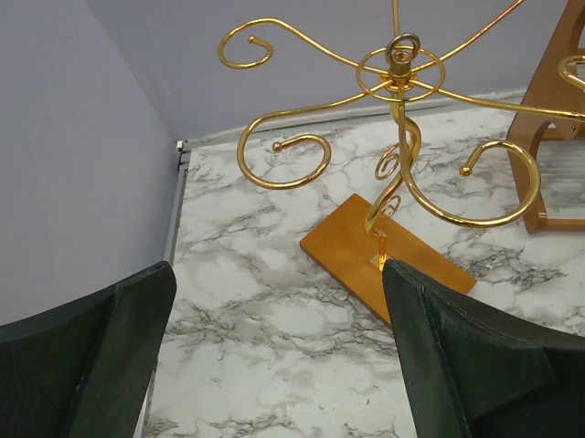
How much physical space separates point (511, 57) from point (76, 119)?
0.68m

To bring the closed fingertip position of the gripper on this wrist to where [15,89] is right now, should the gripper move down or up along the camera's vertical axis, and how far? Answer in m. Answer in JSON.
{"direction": "up", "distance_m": 0.157}

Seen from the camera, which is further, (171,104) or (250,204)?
(171,104)

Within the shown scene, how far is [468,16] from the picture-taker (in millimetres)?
546

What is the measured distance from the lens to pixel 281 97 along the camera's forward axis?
0.66 meters

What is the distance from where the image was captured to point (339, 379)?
0.44 meters

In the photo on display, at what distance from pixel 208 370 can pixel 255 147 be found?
1.293ft

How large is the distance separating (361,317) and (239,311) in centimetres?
16.9

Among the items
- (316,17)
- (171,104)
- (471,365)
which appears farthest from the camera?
(171,104)

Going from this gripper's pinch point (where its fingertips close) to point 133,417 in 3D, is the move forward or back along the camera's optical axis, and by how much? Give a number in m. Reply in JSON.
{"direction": "back", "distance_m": 0.039}

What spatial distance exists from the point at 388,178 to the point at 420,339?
50.3 cm

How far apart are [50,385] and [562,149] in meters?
0.69

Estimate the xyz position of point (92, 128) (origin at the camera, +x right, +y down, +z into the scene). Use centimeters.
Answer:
(-27.6, -13.0, 48.2)

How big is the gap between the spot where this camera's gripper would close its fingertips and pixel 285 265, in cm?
38.3

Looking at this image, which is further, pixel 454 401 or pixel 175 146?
pixel 175 146

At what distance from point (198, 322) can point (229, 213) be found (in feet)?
0.61

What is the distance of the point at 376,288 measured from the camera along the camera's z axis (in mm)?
470

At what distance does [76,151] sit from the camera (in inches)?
17.49

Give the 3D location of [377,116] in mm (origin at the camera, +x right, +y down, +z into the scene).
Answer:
(152, -202, 671)

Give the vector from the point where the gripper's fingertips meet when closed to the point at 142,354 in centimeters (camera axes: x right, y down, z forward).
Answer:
(-4.3, 2.4, -3.4)

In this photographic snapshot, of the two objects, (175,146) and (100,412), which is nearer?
(100,412)

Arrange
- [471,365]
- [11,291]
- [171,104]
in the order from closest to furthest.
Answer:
[471,365]
[11,291]
[171,104]

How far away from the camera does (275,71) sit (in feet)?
2.02

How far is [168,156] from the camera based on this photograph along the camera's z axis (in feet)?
2.28

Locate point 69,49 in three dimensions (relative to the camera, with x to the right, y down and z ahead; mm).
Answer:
(-291, -224, 456)

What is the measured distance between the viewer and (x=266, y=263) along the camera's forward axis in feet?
1.76

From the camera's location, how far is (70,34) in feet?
1.51
